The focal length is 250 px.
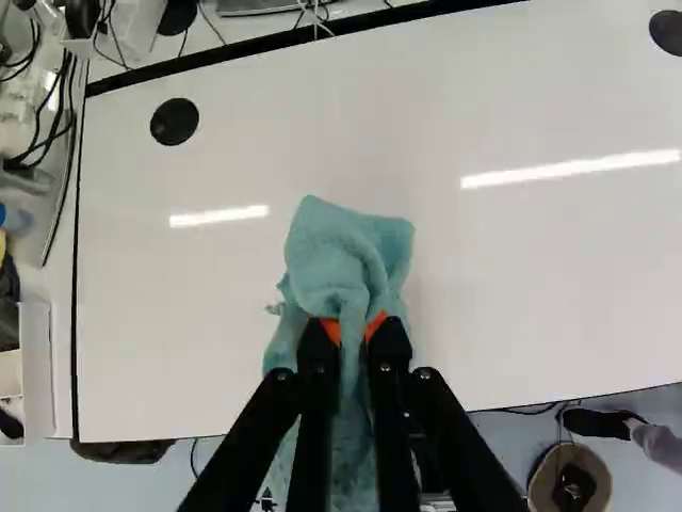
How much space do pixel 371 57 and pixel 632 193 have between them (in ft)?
1.409

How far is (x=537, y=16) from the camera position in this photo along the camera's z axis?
15.28 inches

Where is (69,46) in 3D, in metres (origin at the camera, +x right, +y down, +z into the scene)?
(-0.511, -0.397, 0.430)

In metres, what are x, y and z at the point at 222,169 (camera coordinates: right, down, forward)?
(-0.207, -0.154, 0.409)

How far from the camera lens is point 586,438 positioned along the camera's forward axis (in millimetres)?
960

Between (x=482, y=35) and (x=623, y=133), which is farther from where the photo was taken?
(x=482, y=35)

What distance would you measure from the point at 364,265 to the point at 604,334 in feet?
1.212

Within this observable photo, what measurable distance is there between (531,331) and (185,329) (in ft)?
1.582

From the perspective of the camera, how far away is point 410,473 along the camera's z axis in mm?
85

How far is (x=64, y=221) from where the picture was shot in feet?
1.411

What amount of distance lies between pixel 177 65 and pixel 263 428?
23.91 inches

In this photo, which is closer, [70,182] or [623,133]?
[623,133]

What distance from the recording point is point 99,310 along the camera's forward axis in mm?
401

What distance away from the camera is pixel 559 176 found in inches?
13.81

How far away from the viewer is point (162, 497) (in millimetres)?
1119

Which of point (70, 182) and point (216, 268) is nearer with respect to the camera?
point (216, 268)

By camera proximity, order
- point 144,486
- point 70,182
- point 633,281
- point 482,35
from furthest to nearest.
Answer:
point 144,486
point 70,182
point 482,35
point 633,281

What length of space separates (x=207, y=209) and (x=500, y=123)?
463 mm

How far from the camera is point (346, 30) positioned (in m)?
0.425

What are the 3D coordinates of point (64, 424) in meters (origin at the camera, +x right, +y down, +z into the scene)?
(-0.447, 0.248, 0.378)

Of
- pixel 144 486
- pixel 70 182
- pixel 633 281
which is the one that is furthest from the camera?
pixel 144 486

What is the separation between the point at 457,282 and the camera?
1.140ft

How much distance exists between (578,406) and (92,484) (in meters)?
2.203
